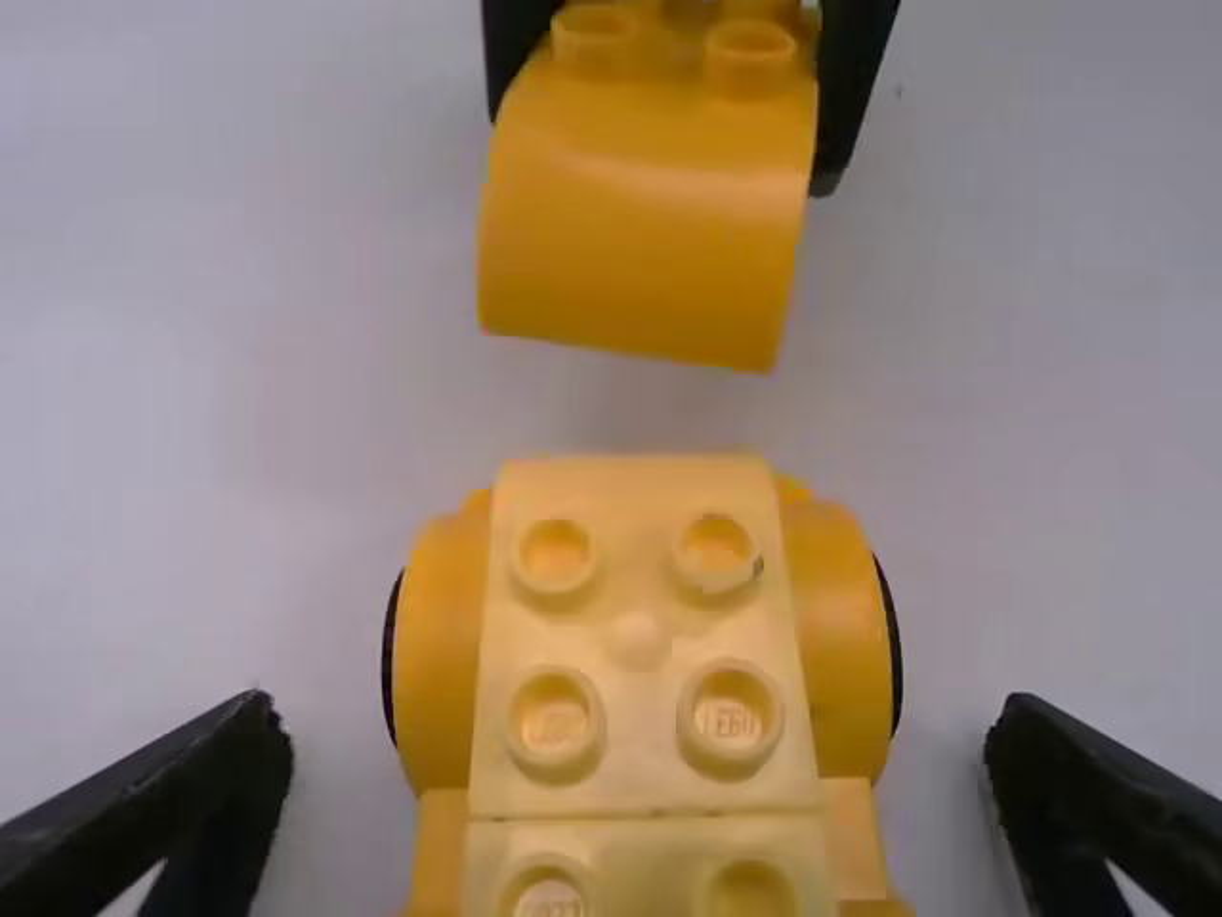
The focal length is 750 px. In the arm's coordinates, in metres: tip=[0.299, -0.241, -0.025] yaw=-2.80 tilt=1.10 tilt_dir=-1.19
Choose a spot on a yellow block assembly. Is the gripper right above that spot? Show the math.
Yellow block assembly: pixel (638, 677)
Spot straight below the gripper: (631, 736)
Error right in the image ≈ 0.002 m
Error up in the image ≈ -0.002 m
Image right, in the arm's axes = (cos(yaw), sin(yaw)) = (cos(-2.80), sin(-2.80)) = (-0.942, -0.335)
Image up, in the arm's axes = (-sin(yaw), cos(yaw)) = (0.335, -0.942)
Move = error right × image right + error up × image up = 0.002 × (-0.942, -0.335) + (-0.002) × (0.335, -0.942) = (-0.003, 0.001) m
New position = tip + move = (0.299, -0.241) + (-0.003, 0.001) = (0.296, -0.240) m
Distance to move = √((-0.003)² + 0.001²) = 0.003 m
Lined up (within 0.02 m)? 0.003 < 0.02, so yes
